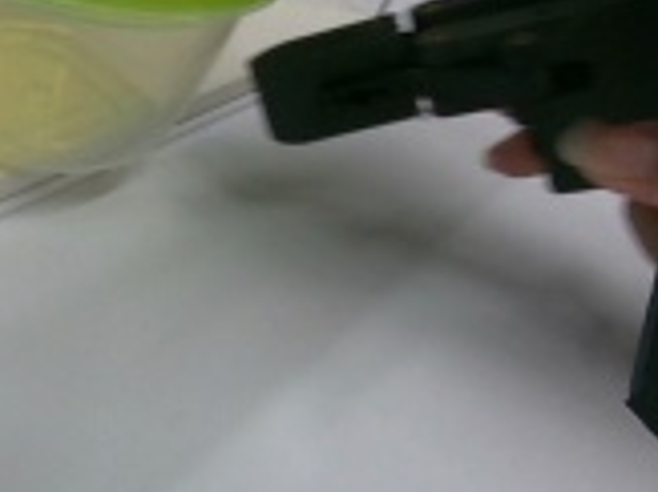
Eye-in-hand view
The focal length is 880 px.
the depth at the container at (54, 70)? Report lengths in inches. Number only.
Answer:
7.6
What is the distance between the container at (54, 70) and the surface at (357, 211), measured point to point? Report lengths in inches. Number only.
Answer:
4.9
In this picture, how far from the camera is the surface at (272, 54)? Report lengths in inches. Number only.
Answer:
9.0
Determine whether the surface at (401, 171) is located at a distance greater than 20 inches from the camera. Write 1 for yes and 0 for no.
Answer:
0
